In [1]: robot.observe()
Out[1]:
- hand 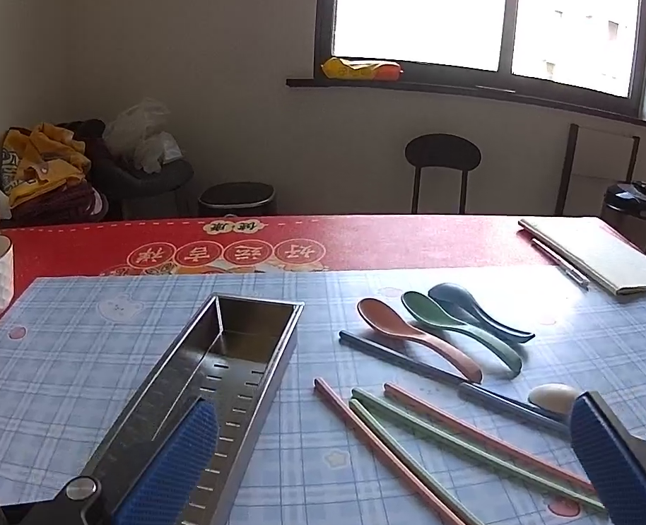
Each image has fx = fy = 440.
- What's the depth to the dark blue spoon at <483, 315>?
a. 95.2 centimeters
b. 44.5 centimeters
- b.
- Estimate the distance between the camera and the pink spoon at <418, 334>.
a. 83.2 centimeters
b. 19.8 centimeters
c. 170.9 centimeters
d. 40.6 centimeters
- d.
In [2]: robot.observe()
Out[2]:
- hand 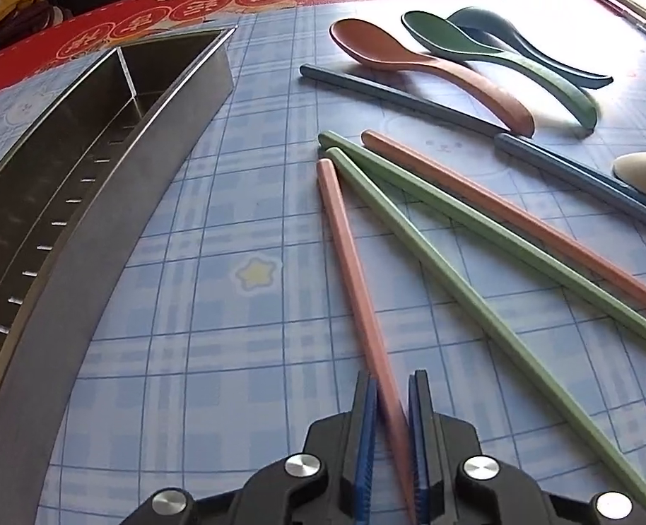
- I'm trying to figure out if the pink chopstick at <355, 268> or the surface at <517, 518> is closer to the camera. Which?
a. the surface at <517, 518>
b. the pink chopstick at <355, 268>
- a.
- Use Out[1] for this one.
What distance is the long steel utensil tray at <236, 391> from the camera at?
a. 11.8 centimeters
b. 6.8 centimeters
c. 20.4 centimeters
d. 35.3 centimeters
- d.
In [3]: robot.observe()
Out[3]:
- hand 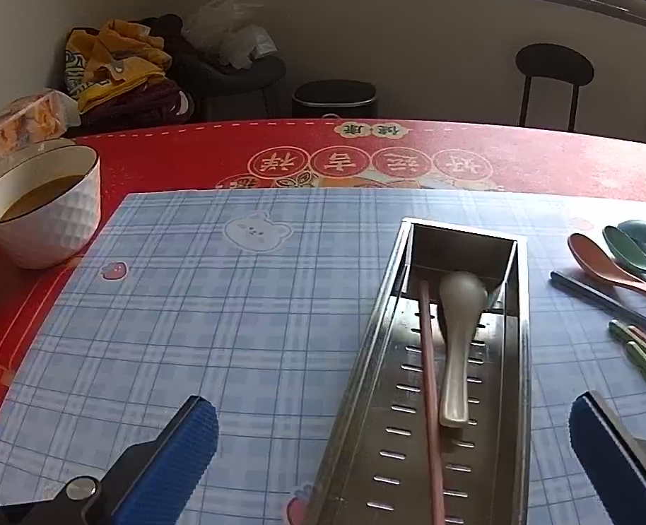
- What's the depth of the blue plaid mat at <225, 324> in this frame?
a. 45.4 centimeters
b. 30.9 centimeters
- b.
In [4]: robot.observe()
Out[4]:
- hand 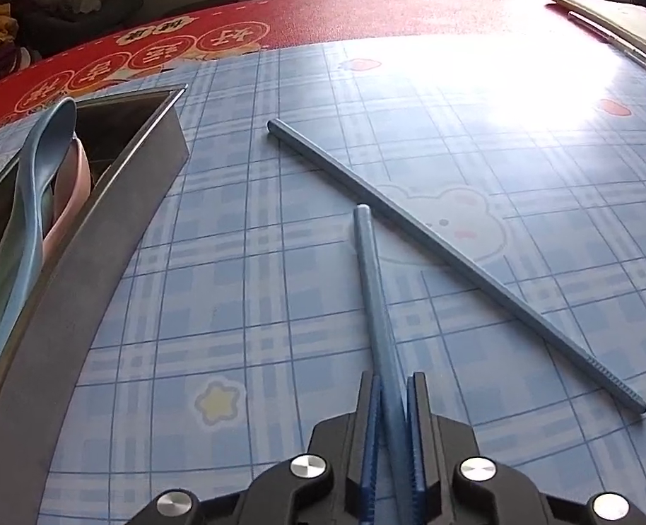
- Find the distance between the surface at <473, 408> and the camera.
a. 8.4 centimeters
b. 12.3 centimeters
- b.
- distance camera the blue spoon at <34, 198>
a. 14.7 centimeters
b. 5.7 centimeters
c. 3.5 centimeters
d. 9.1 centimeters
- a.
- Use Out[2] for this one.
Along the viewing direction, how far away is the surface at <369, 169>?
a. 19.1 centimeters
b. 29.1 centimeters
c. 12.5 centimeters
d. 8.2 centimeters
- a.
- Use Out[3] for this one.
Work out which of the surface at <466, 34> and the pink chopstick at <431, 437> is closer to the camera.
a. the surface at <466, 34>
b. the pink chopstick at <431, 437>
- b.
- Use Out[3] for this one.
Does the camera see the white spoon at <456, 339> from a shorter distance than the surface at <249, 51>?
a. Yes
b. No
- a.
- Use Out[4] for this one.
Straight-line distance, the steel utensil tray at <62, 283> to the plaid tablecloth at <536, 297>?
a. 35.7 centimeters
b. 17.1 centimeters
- b.
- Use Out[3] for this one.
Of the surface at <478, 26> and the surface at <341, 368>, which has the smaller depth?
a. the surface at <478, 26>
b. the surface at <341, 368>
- b.
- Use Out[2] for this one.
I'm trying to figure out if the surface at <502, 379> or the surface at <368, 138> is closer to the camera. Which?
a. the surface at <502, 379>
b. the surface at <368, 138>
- a.
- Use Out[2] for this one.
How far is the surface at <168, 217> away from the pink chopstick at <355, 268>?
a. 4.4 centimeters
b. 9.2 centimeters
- b.
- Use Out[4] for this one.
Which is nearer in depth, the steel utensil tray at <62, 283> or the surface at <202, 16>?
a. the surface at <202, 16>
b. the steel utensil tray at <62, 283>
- b.
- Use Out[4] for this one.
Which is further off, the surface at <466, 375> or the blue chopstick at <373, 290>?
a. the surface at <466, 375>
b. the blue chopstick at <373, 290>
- b.
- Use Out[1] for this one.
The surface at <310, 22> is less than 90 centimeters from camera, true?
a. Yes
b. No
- b.
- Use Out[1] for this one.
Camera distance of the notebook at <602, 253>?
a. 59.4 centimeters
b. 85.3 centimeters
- a.
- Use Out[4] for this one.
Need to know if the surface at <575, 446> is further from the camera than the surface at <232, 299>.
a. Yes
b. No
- b.
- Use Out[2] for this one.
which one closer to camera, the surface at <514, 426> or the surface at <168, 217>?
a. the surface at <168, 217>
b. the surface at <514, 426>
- b.
